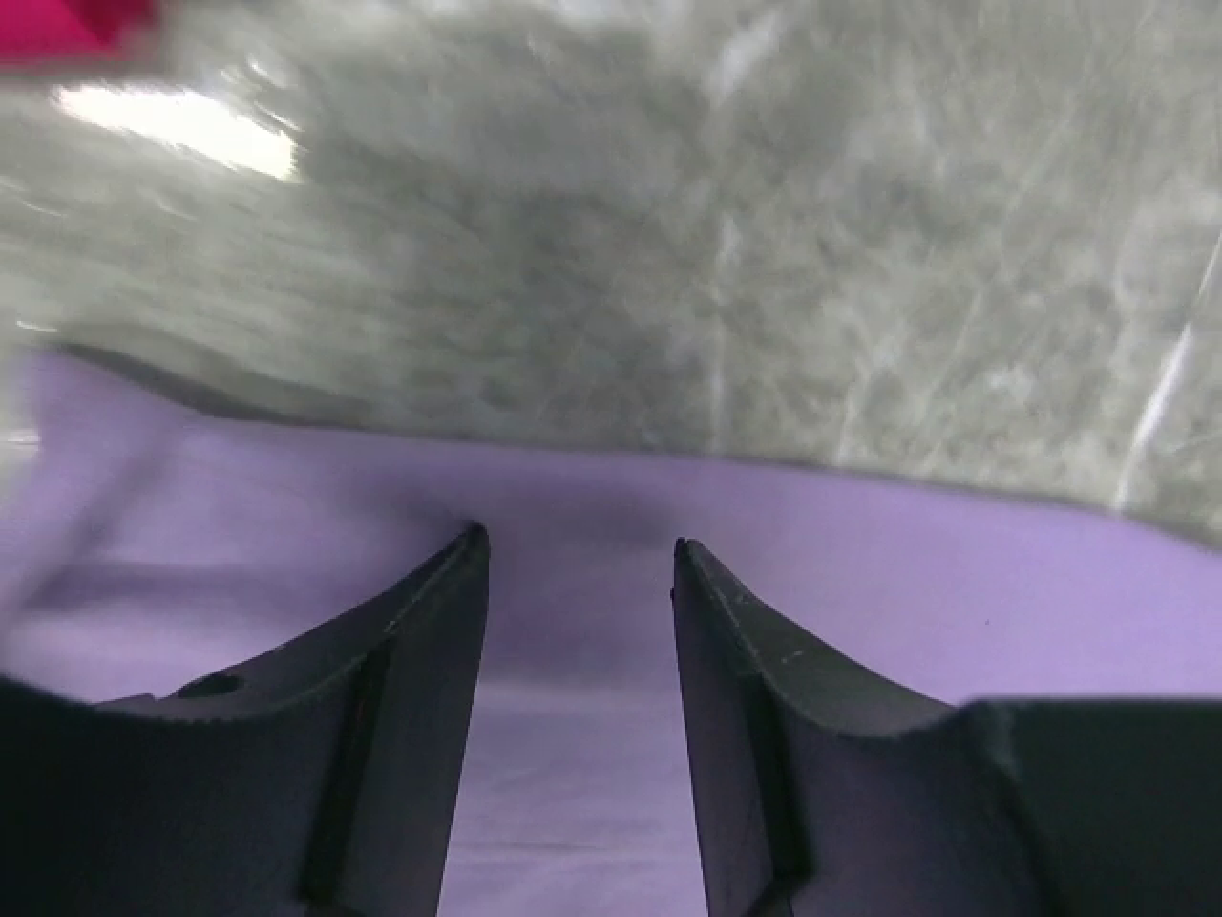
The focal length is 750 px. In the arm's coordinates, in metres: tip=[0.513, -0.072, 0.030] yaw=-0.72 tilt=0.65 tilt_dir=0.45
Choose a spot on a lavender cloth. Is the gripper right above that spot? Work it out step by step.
Lavender cloth: at (176, 539)
Going straight down, the gripper lands at: (566, 531)
Offset right in the image ≈ -0.074 m
Offset up in the image ≈ 0.006 m
Image right, in the arm's axes = (cos(yaw), sin(yaw)) = (cos(-0.72), sin(-0.72)) = (0.752, -0.659)
Image up, in the arm's axes = (-sin(yaw), cos(yaw)) = (0.659, 0.752)
Move = offset right · image right + offset up · image up = -0.074 · (0.752, -0.659) + 0.006 · (0.659, 0.752) = (-0.052, 0.053) m
Goal = tip + move = (0.513, -0.072) + (-0.052, 0.053) = (0.461, -0.019) m
Distance to move = √((-0.052)² + 0.053²) = 0.074 m
Lined up (within 0.02 m)? 0.074 ≥ 0.02, so no
